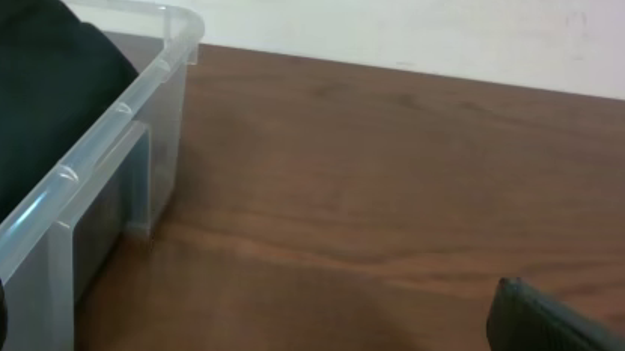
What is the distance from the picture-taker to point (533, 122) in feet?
1.82

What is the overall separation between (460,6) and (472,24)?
2.7cm

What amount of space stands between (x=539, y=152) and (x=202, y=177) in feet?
1.08

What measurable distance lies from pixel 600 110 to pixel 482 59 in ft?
0.46

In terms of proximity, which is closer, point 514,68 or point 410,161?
point 410,161

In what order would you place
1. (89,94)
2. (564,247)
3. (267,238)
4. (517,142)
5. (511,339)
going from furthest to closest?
(517,142)
(564,247)
(267,238)
(89,94)
(511,339)

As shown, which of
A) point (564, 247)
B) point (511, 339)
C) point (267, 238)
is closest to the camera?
point (511, 339)

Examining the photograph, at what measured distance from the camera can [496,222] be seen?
0.41 meters

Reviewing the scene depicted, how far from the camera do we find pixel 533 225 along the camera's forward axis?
41.4 centimetres

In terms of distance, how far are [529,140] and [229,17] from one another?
36.5cm

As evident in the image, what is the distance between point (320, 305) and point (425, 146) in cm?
22.7

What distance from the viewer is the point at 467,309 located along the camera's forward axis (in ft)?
1.10

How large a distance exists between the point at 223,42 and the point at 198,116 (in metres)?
0.18

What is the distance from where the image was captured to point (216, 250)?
1.110 feet

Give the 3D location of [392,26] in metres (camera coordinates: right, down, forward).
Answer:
(0.094, -0.179, 0.590)

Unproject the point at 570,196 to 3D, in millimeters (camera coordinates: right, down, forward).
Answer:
(219, 17, 454)

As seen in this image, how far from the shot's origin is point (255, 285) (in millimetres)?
321

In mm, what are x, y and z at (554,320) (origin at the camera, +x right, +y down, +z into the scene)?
(37, 22, 83)

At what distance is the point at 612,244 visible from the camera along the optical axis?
0.41m

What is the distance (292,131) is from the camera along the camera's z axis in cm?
47.5

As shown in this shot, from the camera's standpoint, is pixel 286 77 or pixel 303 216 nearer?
pixel 303 216

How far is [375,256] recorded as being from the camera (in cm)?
36.0

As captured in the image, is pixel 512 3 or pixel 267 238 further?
pixel 512 3
